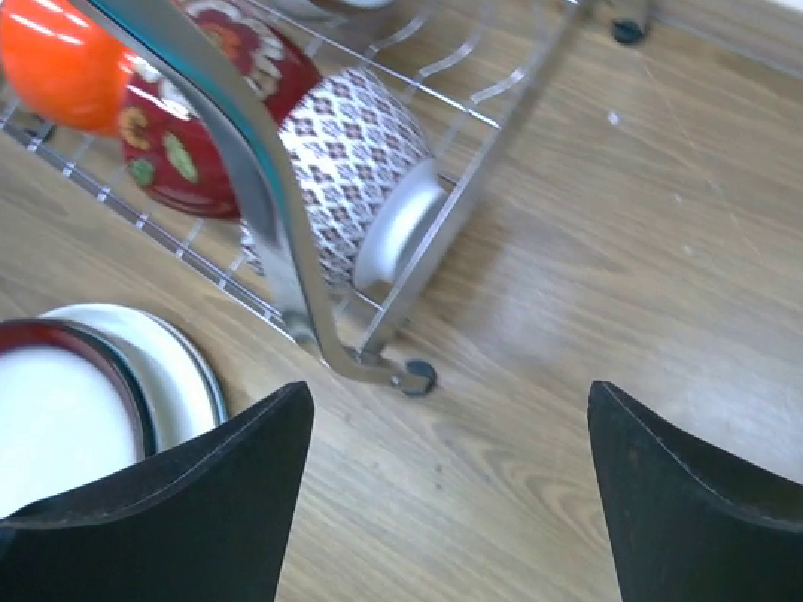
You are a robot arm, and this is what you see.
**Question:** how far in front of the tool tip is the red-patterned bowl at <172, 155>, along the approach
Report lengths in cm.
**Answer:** approximately 15.2 cm

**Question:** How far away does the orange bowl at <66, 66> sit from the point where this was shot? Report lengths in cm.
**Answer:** approximately 31.2 cm

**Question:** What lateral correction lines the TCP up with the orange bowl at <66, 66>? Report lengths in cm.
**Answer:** 21.2 cm to the left

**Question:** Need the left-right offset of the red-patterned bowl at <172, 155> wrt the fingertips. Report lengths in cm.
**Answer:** 13.2 cm to the left

